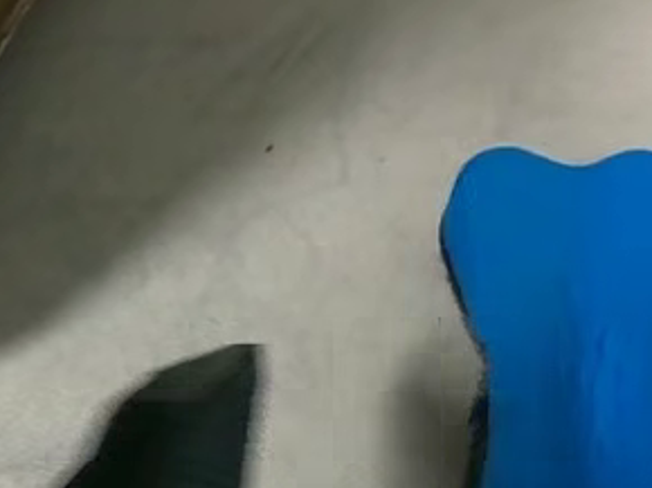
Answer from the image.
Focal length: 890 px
| pixel (79, 329) vs the eraser at (574, 419) closest | eraser at (574, 419) |
| pixel (223, 419)/pixel (529, 115) farther from lens | pixel (529, 115) |
| pixel (601, 471) depth estimate (metres) | 0.11 |
| depth of pixel (574, 149) (metres) | 0.14 |
| depth reading for pixel (19, 203) (metres) | 0.14 |
